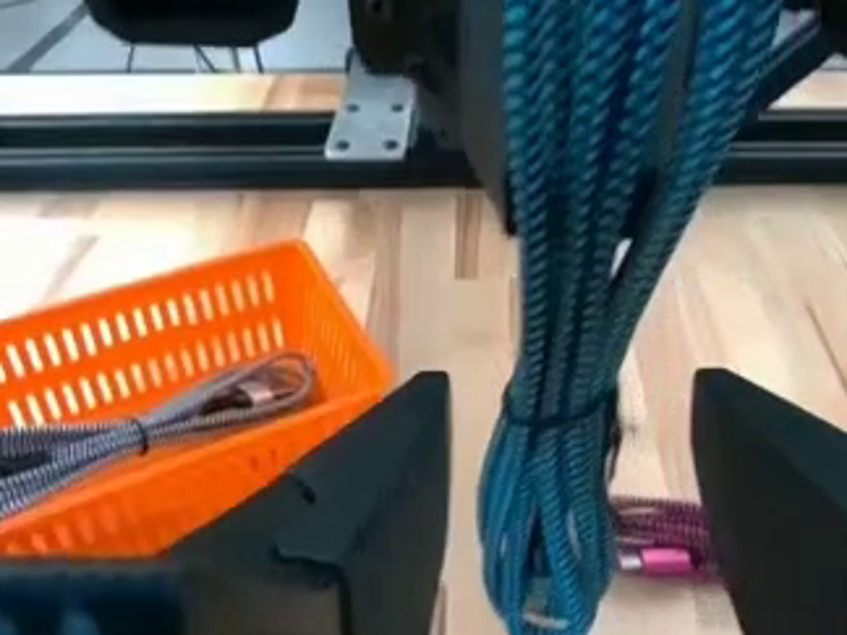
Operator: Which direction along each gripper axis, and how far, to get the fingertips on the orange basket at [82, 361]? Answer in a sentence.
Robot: The TCP reaches the orange basket at [82, 361] after a tool-frame translation of 7.2 inches left, 4.3 inches down and 8.6 inches forward.
